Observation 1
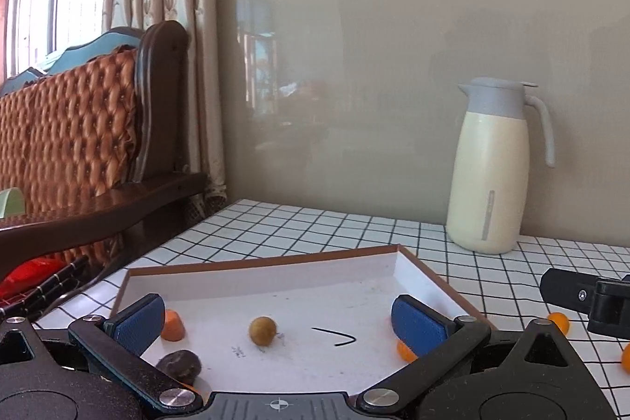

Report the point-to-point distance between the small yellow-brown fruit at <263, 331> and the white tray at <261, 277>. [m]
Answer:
Approximately 0.094 m.
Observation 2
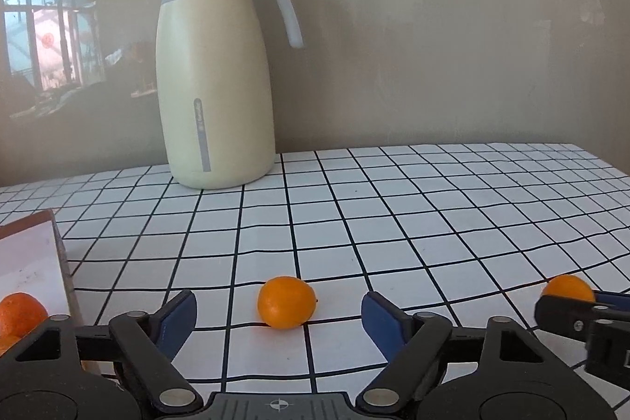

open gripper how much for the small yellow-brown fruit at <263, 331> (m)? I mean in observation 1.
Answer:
I'd say 0.026 m.
